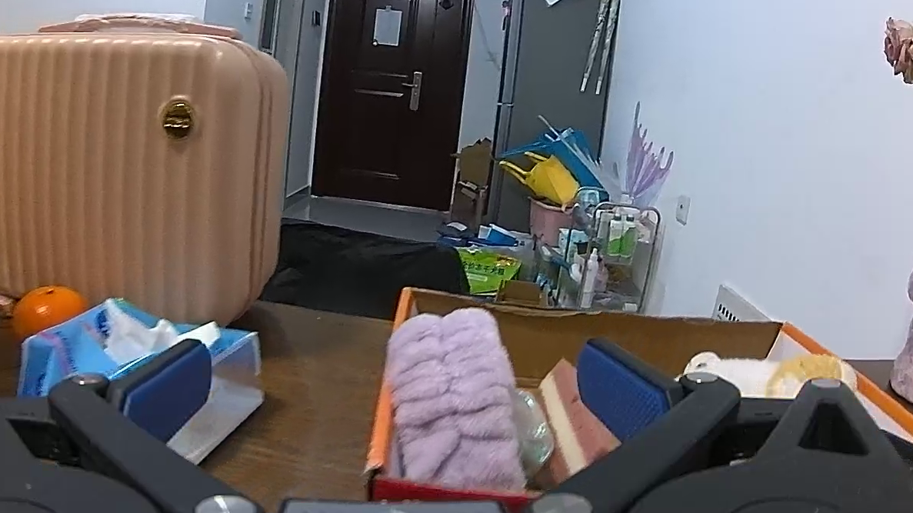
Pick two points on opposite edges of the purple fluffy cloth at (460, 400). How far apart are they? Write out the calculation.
Actual size ≈ 5.7 cm
Edge pixels: (391, 403), (517, 399)
Size in the image = √((517 - 391)² + (403 - 399)²) = 126 px
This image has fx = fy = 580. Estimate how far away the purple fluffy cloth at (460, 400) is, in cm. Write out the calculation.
Distance = focal length · actual size / size in the image = 580 · 5.7 / 126 = 26.2 cm
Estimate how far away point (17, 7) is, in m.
2.604
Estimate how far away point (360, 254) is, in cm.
125.2
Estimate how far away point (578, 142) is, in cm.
260.7
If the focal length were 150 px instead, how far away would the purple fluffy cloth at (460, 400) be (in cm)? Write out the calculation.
Distance = focal length · actual size / size in the image = 150 · 5.7 / 126 = 6.8 cm
